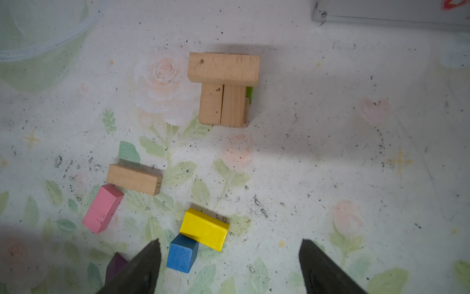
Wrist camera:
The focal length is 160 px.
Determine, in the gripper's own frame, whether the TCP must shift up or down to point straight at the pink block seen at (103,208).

It's down in the gripper's frame.

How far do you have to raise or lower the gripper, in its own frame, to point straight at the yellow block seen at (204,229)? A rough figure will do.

Go 9 centimeters down.

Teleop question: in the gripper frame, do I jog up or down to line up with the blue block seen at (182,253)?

Shift down.

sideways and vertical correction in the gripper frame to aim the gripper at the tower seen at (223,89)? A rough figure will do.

It's 1 centimeter left and 7 centimeters up in the gripper's frame.

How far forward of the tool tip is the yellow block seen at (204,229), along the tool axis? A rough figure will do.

9 centimeters from the fingertips.

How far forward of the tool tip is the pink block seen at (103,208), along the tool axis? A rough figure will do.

12 centimeters from the fingertips.

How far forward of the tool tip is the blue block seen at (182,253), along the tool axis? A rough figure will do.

7 centimeters from the fingertips.

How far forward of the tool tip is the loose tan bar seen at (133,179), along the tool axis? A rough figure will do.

13 centimeters from the fingertips.

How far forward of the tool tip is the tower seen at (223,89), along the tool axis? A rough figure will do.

14 centimeters from the fingertips.

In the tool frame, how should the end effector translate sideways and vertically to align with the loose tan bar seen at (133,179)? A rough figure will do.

You'd move 13 centimeters left and 4 centimeters down.

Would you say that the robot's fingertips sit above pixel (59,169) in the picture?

No.

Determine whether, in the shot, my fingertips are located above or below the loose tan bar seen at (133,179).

In the shot, the fingertips are below the loose tan bar seen at (133,179).

